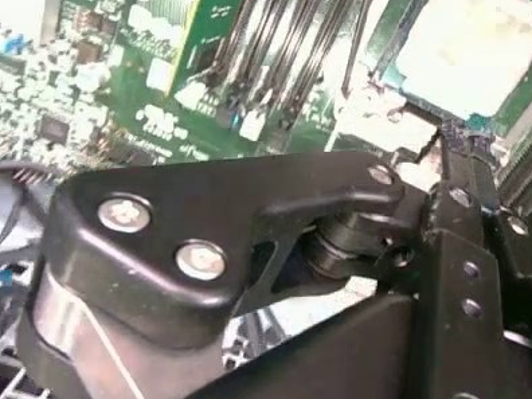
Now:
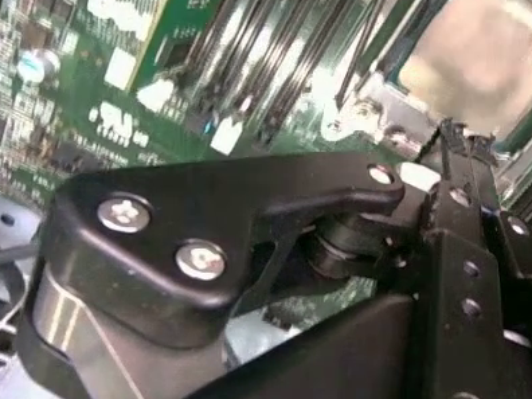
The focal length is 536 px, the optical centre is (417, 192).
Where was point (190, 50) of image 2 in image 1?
[216, 54]
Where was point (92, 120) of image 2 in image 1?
[139, 119]
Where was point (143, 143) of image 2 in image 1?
[182, 136]
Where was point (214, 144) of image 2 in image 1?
[242, 134]
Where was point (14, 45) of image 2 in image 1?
[71, 60]
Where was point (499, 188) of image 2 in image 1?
[496, 157]
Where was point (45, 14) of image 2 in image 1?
[94, 32]
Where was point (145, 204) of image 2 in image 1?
on the gripper
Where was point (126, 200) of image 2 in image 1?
on the gripper
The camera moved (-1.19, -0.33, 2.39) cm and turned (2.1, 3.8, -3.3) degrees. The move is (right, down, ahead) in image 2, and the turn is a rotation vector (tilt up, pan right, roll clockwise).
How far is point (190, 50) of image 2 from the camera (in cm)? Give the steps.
In image 1: (216, 54)
Lens distortion: small
With the camera's turn undone = (216, 54) rotated by (-2.1, -3.8, 3.3) degrees = (184, 59)
Shift in y = 59 − 50 = 9 px, too small to triangulate
Estimated depth ≈ 16.0 cm
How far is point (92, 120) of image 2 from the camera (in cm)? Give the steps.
In image 1: (139, 119)
Lens distortion: small
With the camera's turn undone = (139, 119) rotated by (-2.1, -3.8, 3.3) degrees = (98, 119)
Shift in x = 98 − 92 = 6 px, too small to triangulate
Estimated depth ≈ 18.3 cm
